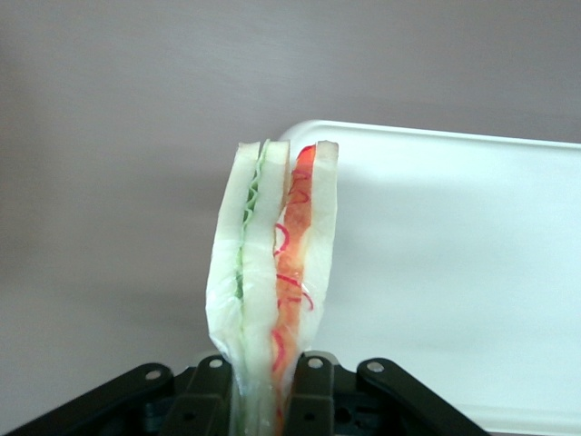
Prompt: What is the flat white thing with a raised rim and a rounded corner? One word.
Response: Tray

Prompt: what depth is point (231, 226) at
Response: 135 millimeters

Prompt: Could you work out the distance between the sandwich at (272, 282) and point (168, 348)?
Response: 236 millimeters

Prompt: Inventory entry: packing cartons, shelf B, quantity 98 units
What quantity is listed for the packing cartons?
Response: The listed quantity is 98 units.

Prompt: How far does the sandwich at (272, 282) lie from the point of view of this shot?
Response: 124 millimeters

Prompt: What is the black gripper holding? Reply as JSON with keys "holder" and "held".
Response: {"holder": "black gripper", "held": "sandwich"}

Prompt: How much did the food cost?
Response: I can't tell its price from the photo.

